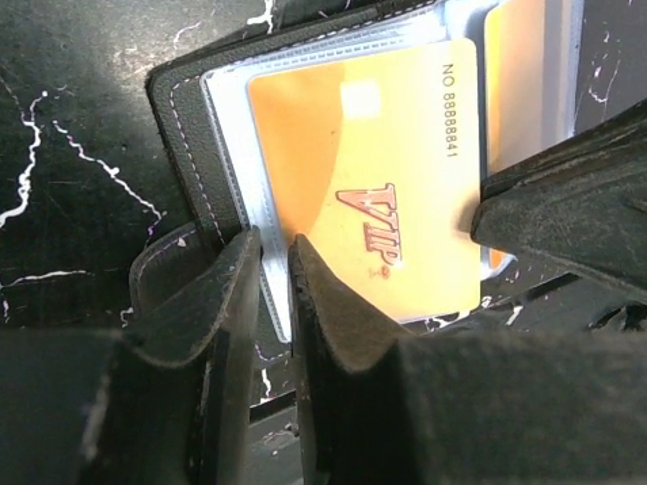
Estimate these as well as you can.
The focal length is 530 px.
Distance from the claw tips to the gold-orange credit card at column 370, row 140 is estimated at 4 centimeters.
